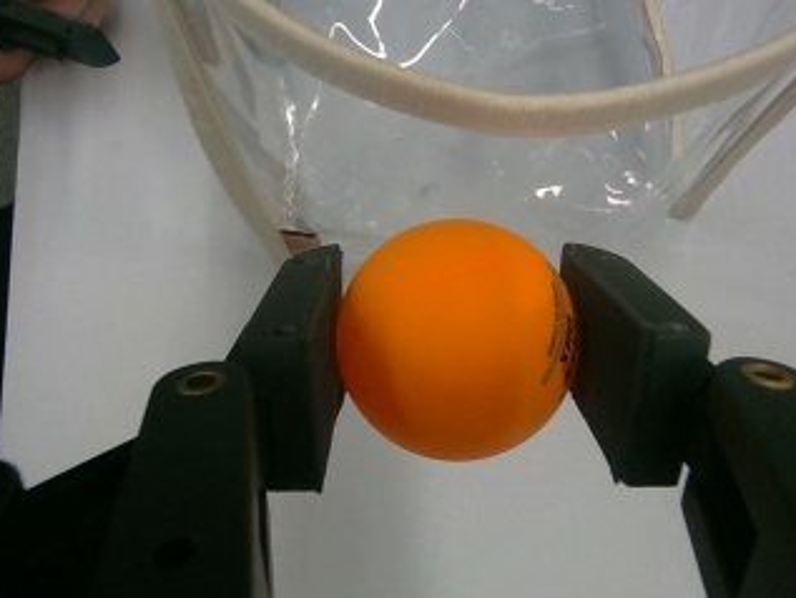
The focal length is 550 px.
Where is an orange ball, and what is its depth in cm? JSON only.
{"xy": [455, 322], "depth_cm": 8.7}
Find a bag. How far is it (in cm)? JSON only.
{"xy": [556, 119], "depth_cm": 9.3}
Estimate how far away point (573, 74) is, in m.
0.324
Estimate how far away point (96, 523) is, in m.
0.066
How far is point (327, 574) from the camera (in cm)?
27.5
